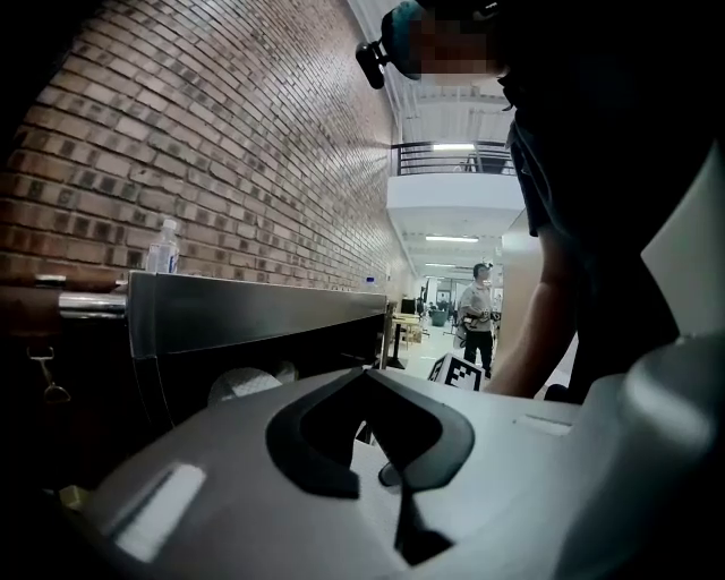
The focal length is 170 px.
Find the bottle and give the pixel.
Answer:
(164,246)

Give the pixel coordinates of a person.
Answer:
(478, 312)

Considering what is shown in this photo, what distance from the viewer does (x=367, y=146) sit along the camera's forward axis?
1686 millimetres

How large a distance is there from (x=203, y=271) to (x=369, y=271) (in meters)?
1.776

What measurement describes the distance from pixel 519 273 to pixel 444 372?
4.900ft

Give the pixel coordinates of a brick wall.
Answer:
(228, 148)

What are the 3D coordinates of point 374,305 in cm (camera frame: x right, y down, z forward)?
(4.3, 6.1, 62.3)

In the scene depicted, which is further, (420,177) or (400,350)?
(400,350)

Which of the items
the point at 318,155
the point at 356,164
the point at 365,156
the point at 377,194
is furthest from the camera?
the point at 377,194

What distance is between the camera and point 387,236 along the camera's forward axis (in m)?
2.778

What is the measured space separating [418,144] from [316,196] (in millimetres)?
2928

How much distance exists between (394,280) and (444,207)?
175.6cm

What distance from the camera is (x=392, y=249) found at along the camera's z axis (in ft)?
10.593

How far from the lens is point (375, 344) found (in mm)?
776

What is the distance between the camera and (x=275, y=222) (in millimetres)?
747

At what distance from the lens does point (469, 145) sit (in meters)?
2.284

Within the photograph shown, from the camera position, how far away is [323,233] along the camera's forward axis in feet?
3.707

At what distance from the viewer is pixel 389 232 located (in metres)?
2.845

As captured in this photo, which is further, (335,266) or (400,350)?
(400,350)

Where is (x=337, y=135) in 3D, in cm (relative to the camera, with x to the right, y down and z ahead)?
(-20.5, -123.6, 109.7)

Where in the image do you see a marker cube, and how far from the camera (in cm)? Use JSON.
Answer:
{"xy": [467, 373], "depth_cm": 19.5}
